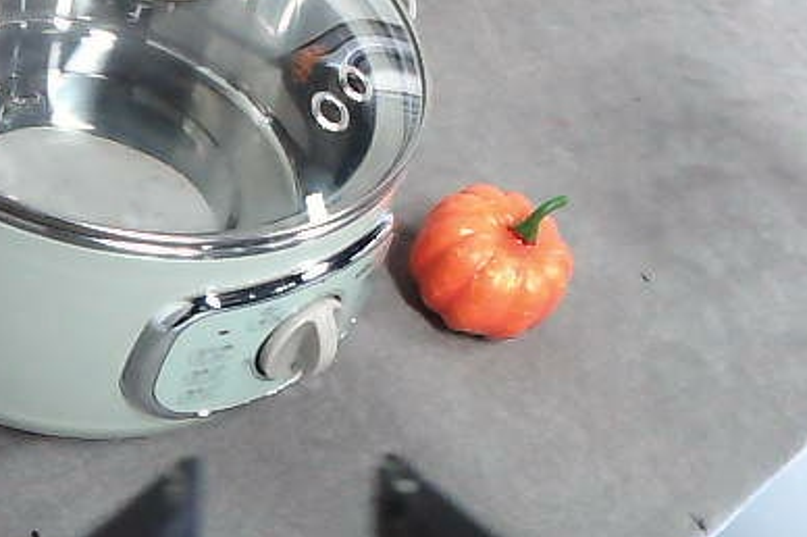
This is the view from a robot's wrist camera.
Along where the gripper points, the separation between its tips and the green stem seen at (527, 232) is 13.6 inches.
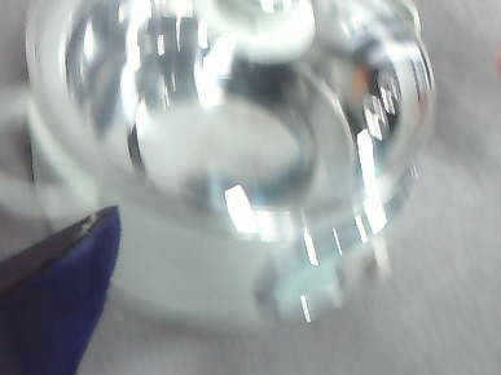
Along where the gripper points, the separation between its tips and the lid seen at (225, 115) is 13.4 inches.
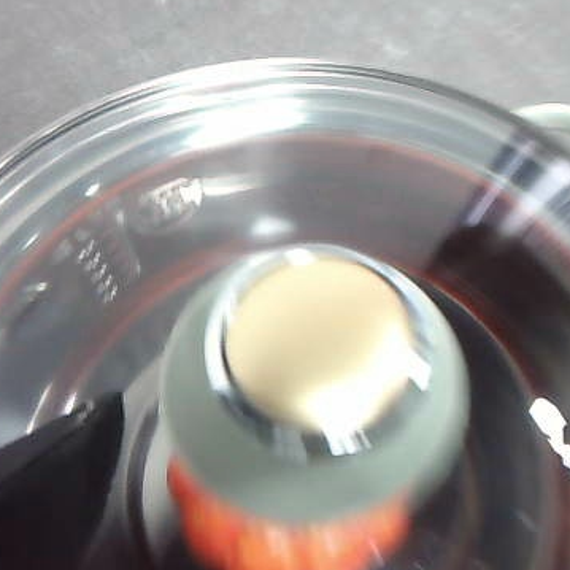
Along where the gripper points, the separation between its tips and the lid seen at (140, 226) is 5.0 inches.
